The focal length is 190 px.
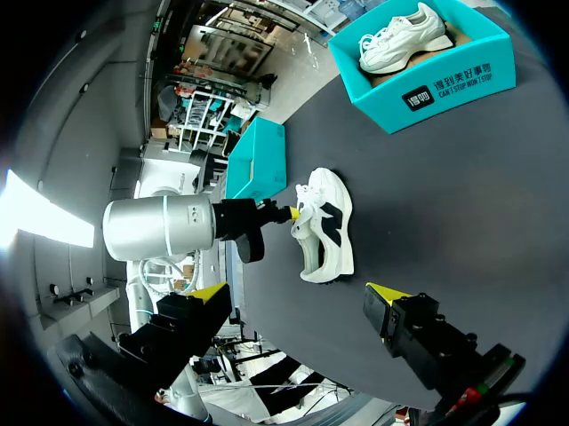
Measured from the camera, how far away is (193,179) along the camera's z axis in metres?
4.277

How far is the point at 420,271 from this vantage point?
28.8 cm

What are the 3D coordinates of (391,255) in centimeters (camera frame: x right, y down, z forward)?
(19.1, 7.6, 34.6)

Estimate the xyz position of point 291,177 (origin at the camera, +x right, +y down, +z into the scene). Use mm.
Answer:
(-27, -147, 668)

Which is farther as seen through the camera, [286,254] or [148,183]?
[148,183]

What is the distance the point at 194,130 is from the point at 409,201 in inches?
190.06

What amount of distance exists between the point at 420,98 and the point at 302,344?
0.746 meters

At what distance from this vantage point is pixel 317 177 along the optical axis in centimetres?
46.8

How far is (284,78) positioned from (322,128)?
296.9cm

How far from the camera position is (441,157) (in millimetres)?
264

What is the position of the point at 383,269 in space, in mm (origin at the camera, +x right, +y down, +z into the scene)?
(179, 108, 356)

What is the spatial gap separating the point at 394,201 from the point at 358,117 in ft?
0.828

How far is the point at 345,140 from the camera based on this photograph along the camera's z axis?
1.544 feet

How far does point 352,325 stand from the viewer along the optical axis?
39.5 cm

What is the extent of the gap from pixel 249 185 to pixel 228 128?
366.4 cm

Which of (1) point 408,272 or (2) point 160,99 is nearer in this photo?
(1) point 408,272

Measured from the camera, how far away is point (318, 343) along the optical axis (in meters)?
0.476

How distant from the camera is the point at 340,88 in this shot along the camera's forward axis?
1.601ft

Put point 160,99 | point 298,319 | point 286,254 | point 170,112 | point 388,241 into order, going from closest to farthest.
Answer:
point 388,241, point 298,319, point 286,254, point 160,99, point 170,112

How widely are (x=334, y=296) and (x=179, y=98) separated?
381.4 cm

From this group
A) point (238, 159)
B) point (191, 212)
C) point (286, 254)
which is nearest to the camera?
point (191, 212)

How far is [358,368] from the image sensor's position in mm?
348

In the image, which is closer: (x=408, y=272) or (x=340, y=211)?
(x=408, y=272)
